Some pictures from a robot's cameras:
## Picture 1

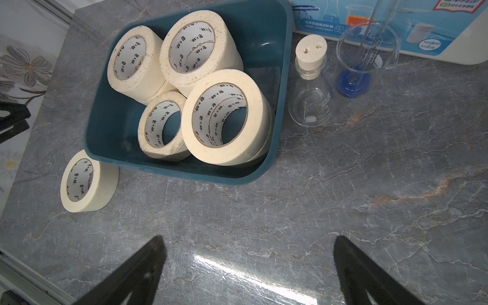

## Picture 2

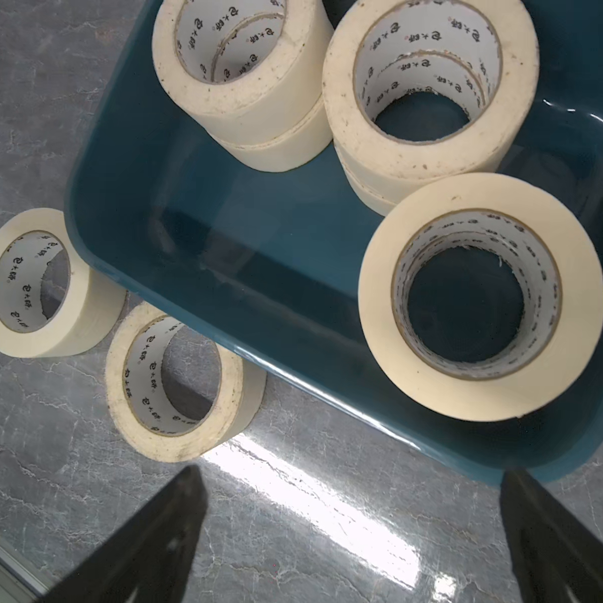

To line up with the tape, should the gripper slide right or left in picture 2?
Right

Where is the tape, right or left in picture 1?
Left

